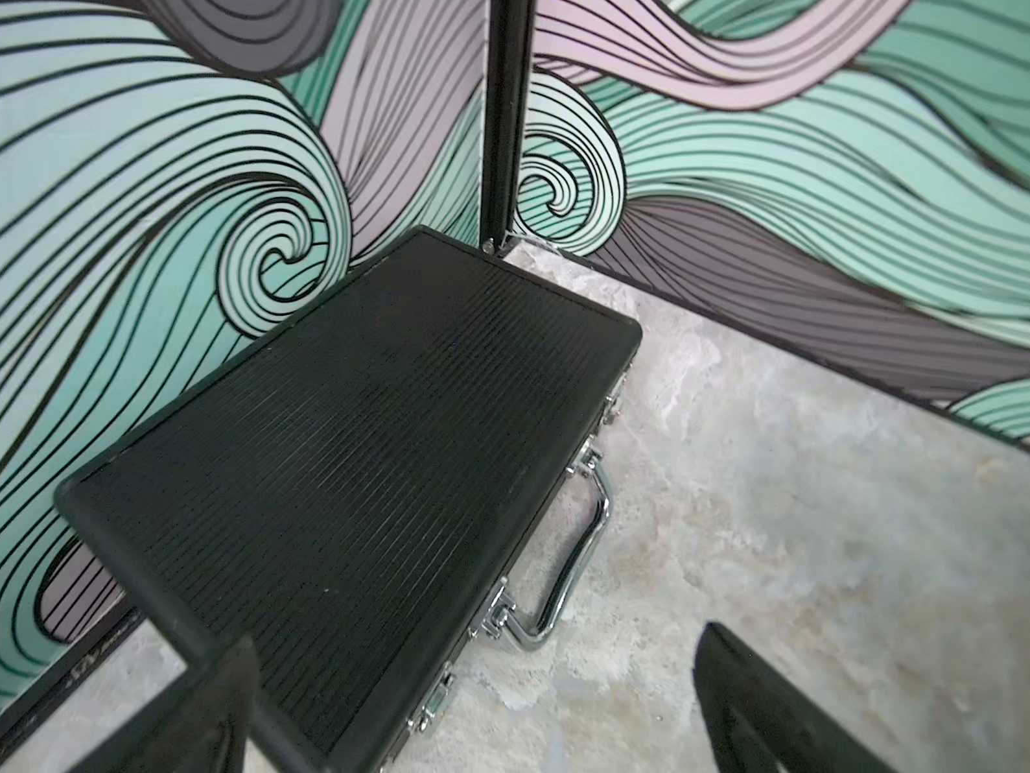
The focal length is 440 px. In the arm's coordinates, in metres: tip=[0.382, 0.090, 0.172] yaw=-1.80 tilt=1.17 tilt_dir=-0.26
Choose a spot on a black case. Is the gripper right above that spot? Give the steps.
Black case: at (322, 504)
Spot straight below the gripper: (456, 721)
Offset right in the picture ≈ -0.071 m
Offset up in the picture ≈ 0.080 m
Picture right, in the arm's axes = (cos(yaw), sin(yaw)) = (cos(-1.80), sin(-1.80)) = (-0.227, -0.974)
Picture up, in the arm's axes = (-sin(yaw), cos(yaw)) = (0.974, -0.227)
Move = offset right × picture right + offset up × picture up = -0.071 × (-0.227, -0.974) + 0.080 × (0.974, -0.227) = (0.094, 0.051) m
New position = tip + move = (0.382, 0.090) + (0.094, 0.051) = (0.476, 0.141) m
Length of the move = √(0.094² + 0.051²) = 0.107 m
Lined up (within 0.02 m)? 0.107 ≥ 0.02, so no
